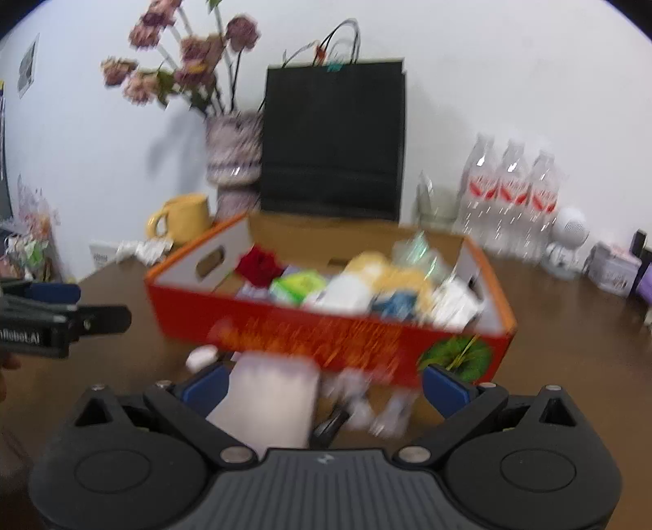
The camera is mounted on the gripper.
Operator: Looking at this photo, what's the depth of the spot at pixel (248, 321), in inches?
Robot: approximately 9.5 inches
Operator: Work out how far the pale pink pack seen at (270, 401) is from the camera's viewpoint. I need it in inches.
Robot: approximately 7.1 inches
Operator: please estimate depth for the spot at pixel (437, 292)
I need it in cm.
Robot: approximately 30.8 centimetres
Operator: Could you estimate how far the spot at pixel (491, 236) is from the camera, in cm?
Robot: approximately 51.3 centimetres
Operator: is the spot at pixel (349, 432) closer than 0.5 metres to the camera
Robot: yes
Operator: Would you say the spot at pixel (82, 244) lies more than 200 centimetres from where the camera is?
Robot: no
